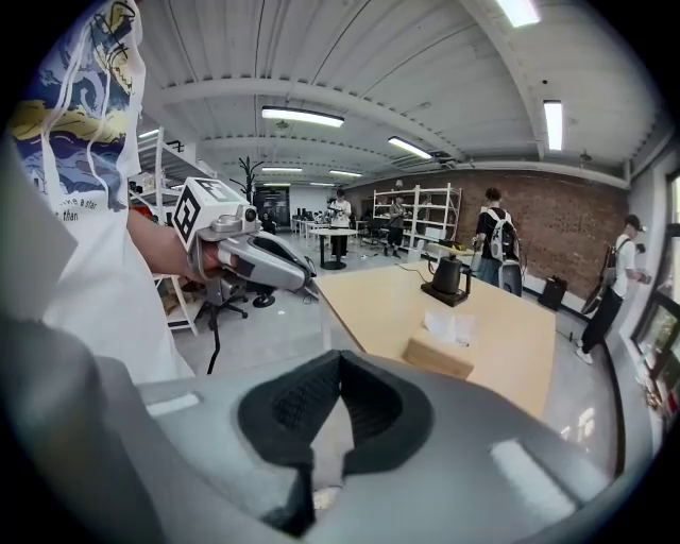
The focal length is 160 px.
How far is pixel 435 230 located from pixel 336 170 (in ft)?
11.740

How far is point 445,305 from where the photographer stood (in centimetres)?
62.7

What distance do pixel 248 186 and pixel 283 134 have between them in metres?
2.511

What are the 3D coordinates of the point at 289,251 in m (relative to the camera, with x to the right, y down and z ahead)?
(-0.067, -0.026, 0.201)

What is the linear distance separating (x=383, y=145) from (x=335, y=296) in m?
4.178

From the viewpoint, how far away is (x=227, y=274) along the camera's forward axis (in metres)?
0.180

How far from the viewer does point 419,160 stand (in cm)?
360.5

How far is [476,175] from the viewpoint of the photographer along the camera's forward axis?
2.753 metres

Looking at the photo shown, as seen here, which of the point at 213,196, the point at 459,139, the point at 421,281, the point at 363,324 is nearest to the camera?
the point at 213,196

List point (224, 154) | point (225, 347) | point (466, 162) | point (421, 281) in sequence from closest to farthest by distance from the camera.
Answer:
point (421, 281)
point (225, 347)
point (466, 162)
point (224, 154)

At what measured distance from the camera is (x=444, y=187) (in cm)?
357.7

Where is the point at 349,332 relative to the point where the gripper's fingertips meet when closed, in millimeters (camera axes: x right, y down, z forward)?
(33, 148, 401)

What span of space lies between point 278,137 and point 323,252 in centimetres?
283.6

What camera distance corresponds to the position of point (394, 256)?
4.187 m

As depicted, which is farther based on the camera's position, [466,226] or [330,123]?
[466,226]

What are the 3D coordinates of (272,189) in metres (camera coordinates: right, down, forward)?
(-2.342, -2.777, 4.880)

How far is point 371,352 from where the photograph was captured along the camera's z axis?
1.354 feet

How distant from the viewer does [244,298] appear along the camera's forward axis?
1.933m

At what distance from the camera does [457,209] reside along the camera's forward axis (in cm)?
336.1

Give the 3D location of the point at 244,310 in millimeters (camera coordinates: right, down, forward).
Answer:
(-1162, 481, 1735)

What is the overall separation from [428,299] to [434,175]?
475.0cm

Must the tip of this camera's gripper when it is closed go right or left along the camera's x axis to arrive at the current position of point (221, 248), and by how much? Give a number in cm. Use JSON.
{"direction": "left", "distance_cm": 12.2}

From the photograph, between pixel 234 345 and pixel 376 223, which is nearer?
pixel 234 345

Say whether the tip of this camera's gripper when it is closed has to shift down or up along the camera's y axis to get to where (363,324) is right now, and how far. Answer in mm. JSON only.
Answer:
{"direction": "down", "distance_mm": 130}

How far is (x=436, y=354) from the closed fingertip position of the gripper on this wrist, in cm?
33.6

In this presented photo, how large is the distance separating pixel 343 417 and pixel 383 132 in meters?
4.307
